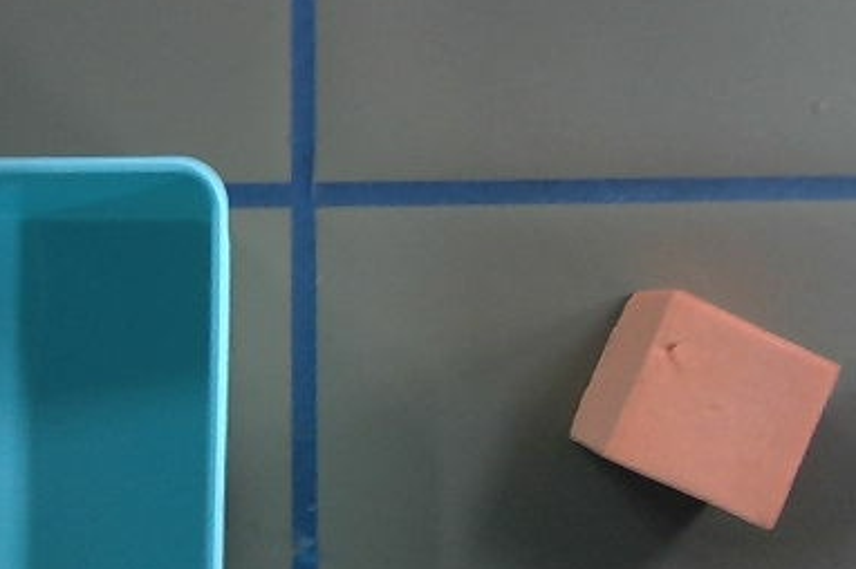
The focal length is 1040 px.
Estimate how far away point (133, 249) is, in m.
0.40
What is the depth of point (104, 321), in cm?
40.3
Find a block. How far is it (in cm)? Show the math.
Position in the image: (702, 402)
Endpoints: (603, 356), (808, 447)
Size in pixels = sqrt((808 - 603)^2 + (447 - 356)^2) = 224 px
Actual size: about 7.7 cm
Depth = focal length * actual size / size in pixels = 1040 * 7.7 / 224 = 35.8 cm
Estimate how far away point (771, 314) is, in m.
0.41
